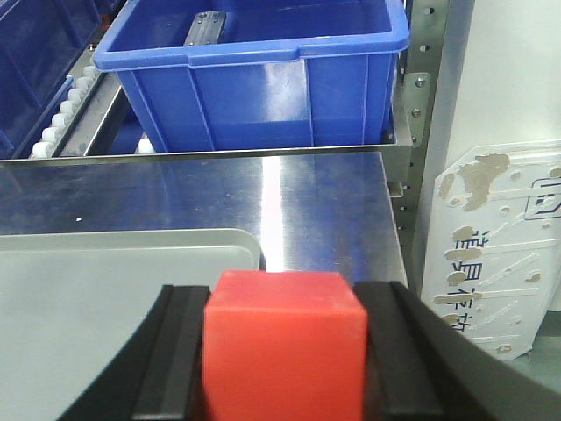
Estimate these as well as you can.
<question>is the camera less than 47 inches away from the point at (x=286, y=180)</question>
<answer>Yep.</answer>
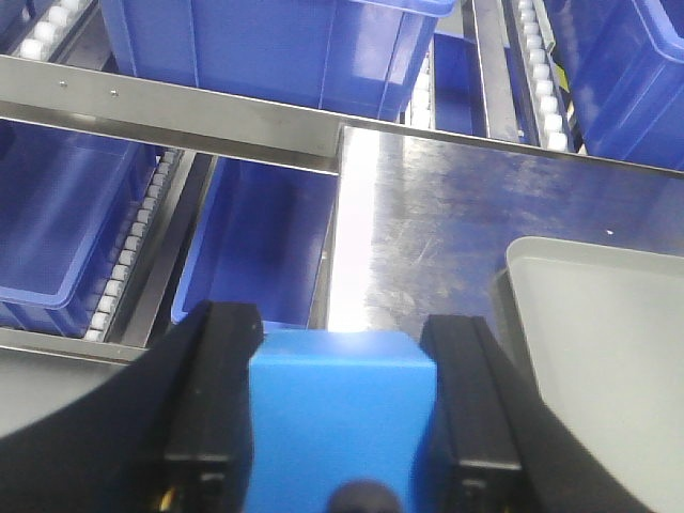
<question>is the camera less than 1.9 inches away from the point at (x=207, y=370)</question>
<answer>Nope.</answer>
